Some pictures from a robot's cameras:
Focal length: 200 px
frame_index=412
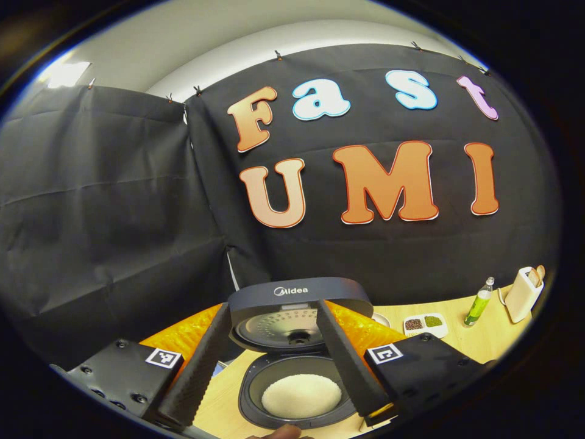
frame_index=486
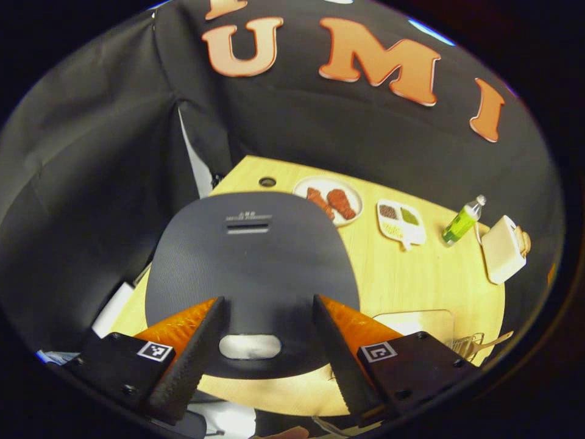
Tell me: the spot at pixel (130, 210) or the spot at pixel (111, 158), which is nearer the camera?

the spot at pixel (111, 158)

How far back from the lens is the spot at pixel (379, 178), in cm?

68.5 cm

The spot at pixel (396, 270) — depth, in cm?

41.0 cm

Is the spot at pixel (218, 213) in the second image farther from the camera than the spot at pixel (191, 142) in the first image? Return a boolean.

false

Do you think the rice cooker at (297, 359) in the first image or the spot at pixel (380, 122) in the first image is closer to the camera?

the rice cooker at (297, 359) in the first image

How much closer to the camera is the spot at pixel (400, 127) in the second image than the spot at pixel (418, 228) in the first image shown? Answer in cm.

11.2 cm

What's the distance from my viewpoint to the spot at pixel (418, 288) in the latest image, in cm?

37.1 cm

